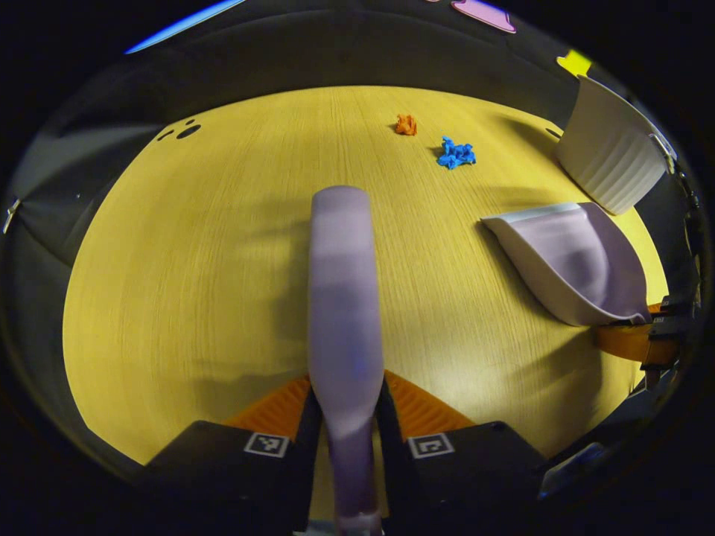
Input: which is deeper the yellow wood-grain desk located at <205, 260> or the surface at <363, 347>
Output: Looks like the yellow wood-grain desk located at <205, 260>.
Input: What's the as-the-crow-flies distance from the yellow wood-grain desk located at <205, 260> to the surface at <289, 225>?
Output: Just about 3.3 inches.
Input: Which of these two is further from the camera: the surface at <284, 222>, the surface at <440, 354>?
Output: The surface at <284, 222> is further away.
